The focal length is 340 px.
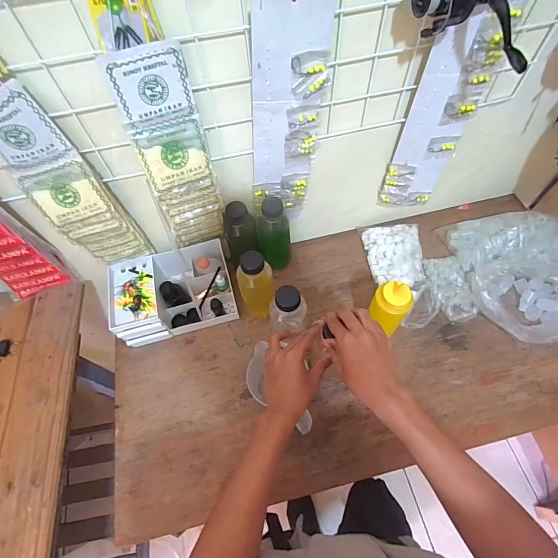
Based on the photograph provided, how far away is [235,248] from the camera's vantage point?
0.669 m

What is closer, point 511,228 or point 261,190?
point 261,190

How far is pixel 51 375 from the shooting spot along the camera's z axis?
58.8 centimetres

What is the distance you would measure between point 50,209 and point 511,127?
80.6 cm

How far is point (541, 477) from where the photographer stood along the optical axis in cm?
113.3

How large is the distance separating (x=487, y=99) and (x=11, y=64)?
675 millimetres

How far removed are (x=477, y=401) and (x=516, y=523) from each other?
0.312 meters

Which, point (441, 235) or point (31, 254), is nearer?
point (31, 254)

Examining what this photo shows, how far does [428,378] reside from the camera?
638mm

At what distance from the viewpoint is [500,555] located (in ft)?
1.056

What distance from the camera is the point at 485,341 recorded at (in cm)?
66.8

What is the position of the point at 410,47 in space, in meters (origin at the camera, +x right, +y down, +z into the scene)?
(0.179, -0.314, 0.461)

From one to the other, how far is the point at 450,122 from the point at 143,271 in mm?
616

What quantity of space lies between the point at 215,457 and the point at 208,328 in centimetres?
23.8

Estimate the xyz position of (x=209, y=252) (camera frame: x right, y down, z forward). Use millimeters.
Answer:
(-146, -56, 711)

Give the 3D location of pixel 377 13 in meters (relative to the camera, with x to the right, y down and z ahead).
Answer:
(0.121, -0.327, 0.419)

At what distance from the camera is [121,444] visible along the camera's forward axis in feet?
1.975

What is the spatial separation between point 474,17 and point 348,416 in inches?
24.16

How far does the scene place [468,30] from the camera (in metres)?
0.431

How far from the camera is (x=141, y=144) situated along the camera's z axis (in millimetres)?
445

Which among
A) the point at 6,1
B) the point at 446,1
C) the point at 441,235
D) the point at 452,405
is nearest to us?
the point at 6,1

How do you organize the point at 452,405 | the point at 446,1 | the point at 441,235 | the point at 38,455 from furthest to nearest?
the point at 441,235, the point at 452,405, the point at 38,455, the point at 446,1

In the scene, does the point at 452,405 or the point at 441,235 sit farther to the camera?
the point at 441,235
